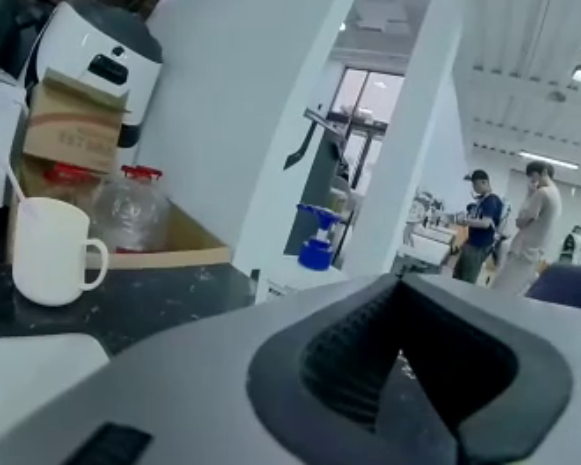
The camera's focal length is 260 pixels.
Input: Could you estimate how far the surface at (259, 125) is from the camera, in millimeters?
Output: 836
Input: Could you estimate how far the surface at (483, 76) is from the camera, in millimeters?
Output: 2212
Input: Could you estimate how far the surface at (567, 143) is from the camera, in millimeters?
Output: 2334
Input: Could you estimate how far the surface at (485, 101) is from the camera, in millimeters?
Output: 2684
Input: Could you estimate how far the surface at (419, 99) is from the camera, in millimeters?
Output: 1277
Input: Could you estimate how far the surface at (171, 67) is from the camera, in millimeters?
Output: 1248
